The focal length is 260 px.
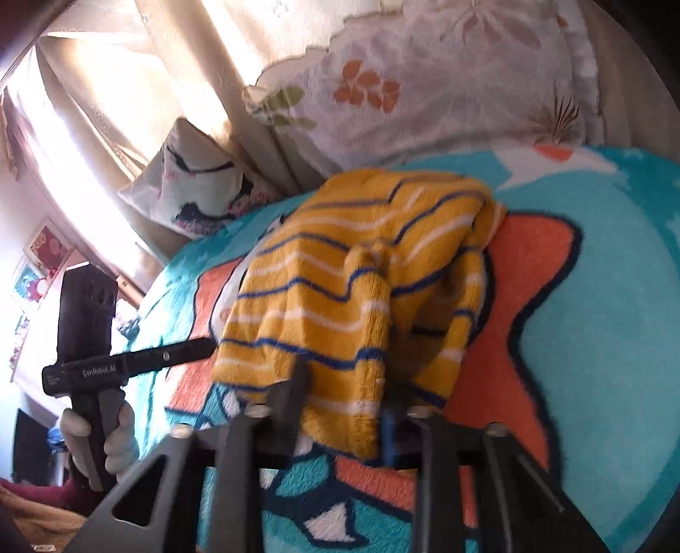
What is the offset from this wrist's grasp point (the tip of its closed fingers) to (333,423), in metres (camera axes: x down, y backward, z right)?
(0.024, 0.018, -0.003)

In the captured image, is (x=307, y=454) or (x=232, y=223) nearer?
(x=307, y=454)

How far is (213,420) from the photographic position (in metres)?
0.218

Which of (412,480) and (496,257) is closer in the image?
(412,480)

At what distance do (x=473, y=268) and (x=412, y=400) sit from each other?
86mm

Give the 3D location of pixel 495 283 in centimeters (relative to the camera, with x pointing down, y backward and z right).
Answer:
(-0.6, -16.5, 11.6)

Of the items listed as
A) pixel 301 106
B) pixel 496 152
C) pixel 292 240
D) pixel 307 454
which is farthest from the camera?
pixel 301 106

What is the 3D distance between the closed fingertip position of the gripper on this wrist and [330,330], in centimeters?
1.9

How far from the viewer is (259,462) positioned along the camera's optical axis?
2.53 inches

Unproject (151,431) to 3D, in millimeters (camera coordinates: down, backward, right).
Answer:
(189, -251, -251)

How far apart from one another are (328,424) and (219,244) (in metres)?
0.498

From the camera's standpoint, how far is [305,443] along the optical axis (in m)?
0.164

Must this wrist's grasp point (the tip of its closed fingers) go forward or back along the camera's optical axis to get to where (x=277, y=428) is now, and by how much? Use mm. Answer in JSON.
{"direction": "back", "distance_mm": 53}

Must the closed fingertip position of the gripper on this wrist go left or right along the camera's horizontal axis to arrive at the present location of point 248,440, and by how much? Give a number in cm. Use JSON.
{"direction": "left", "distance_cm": 2.7}

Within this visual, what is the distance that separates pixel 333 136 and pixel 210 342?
30.0cm

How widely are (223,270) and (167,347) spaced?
0.896 feet

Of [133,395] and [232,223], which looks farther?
[232,223]

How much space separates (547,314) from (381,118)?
27.8cm

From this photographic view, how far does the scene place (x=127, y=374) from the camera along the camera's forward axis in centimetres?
12.7

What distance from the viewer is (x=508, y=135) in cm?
22.0

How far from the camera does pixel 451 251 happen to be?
5.18 inches

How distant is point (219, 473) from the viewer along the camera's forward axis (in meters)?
0.050

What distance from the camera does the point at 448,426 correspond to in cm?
6.9

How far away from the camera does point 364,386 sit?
102mm

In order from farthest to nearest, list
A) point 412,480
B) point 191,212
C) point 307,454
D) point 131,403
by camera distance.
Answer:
1. point 191,212
2. point 131,403
3. point 307,454
4. point 412,480

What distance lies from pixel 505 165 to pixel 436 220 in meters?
0.181

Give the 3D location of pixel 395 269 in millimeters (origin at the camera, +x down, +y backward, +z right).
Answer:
(-12, -136, 32)
